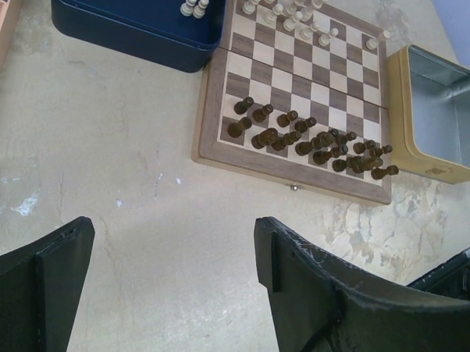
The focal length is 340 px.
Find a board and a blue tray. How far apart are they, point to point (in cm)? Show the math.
Board: at (318, 80), depth ≈ 45.9 cm
Blue tray: at (113, 18), depth ≈ 33.8 cm
Gap across the image ≈ 25.3 cm
Depth gap = 45.9 − 33.8 = 12.1 cm
Distance = √(gap across the image² + depth gap²) = √(25.3² + 12.1²) = 28.0 cm
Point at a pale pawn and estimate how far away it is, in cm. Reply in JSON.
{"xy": [384, 36], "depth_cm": 49.1}
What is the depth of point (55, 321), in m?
0.107
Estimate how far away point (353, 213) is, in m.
0.462
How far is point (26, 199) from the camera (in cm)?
32.2
